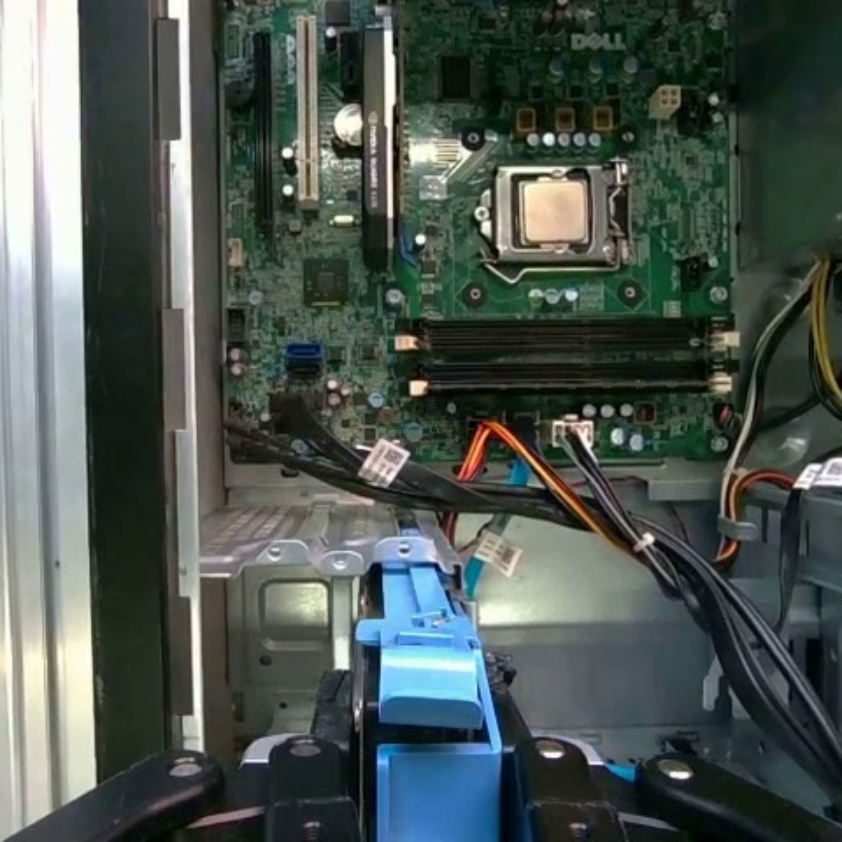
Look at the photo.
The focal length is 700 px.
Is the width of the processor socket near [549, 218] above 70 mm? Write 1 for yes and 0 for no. 0
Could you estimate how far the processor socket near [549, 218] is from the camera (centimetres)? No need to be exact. roughly 33 cm
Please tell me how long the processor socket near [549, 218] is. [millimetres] roughly 73 mm
